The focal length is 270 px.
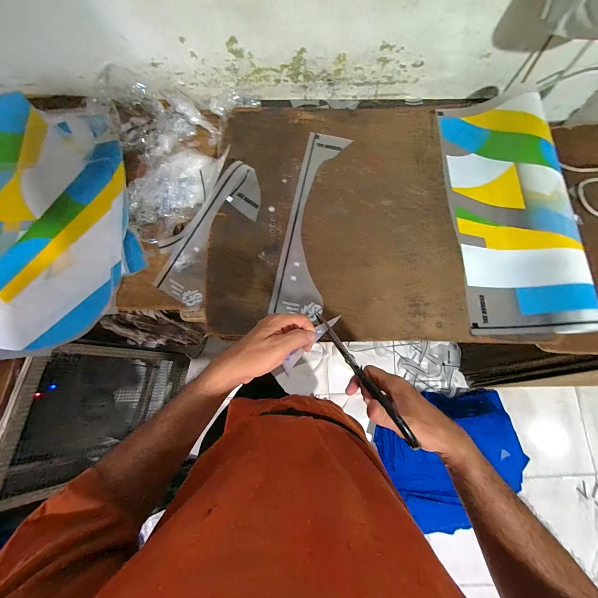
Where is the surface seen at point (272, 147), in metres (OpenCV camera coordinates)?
(-0.066, -0.383, 0.680)

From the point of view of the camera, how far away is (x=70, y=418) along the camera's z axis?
0.987 metres

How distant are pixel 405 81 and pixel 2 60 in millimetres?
1085

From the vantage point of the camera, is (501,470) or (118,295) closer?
(118,295)

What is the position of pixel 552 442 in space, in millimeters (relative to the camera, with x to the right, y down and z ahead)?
(1230, 694, 1305)

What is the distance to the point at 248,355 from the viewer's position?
0.305 m

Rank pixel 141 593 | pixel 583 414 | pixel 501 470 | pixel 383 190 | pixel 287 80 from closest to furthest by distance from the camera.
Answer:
pixel 141 593, pixel 383 190, pixel 287 80, pixel 501 470, pixel 583 414

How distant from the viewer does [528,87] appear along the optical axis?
2.445 feet

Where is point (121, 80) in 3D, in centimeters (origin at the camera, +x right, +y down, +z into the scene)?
(-45.6, -56.1, 69.2)

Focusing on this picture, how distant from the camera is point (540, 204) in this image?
605 millimetres

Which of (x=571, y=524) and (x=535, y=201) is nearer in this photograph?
(x=535, y=201)

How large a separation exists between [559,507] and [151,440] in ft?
6.108

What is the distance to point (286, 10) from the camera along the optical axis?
0.588 meters

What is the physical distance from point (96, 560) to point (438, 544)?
1441 millimetres

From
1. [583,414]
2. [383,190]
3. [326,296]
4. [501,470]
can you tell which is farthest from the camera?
[583,414]

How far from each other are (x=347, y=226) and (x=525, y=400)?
1.413 metres

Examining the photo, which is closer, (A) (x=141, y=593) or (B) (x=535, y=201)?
(A) (x=141, y=593)

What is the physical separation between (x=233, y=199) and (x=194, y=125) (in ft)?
0.882

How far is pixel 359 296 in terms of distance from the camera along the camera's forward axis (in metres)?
0.594

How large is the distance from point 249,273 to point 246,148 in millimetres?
325

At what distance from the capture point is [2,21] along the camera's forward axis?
632mm

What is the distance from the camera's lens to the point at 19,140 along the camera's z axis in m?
0.711

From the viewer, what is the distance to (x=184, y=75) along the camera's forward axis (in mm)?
719
